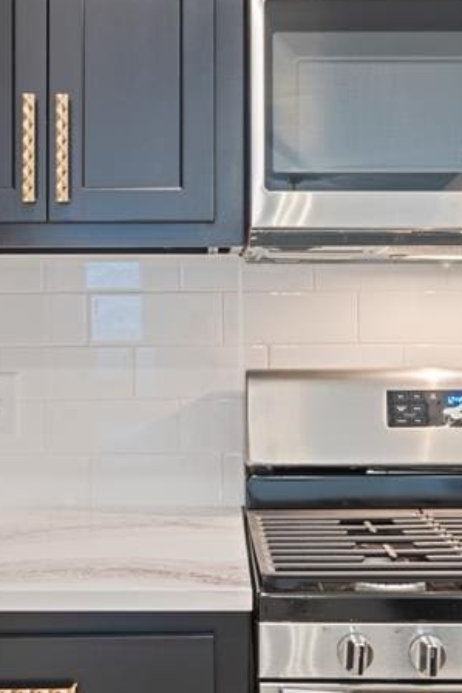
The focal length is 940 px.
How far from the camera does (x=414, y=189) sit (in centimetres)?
148

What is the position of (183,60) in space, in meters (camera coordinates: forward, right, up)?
(1.52, -0.08, 0.47)

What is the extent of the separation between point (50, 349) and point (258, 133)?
2.09 ft

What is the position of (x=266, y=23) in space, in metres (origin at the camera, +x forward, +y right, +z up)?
(1.48, 0.06, 0.51)

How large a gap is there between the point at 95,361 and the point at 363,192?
2.15 ft

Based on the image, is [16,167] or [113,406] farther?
[113,406]

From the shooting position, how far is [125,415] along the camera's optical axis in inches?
72.5

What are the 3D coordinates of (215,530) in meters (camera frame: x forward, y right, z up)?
(1.62, -0.03, -0.31)

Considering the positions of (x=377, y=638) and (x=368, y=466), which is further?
(x=368, y=466)

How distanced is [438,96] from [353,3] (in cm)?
20

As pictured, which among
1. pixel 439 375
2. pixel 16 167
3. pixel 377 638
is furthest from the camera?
pixel 439 375

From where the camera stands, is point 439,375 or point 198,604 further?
point 439,375

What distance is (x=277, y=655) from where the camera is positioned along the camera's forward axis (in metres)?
1.26

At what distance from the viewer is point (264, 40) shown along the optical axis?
1.47 m

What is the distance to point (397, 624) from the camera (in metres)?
1.26

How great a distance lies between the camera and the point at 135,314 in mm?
1840

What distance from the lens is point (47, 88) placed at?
59.2 inches

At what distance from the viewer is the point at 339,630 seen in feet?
4.11

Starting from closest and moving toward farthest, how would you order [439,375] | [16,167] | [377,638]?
[377,638] < [16,167] < [439,375]

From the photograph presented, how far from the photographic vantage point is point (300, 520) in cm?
166

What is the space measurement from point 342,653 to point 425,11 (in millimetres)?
977

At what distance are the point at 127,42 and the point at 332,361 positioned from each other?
72 centimetres

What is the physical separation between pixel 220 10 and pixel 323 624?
3.15 ft
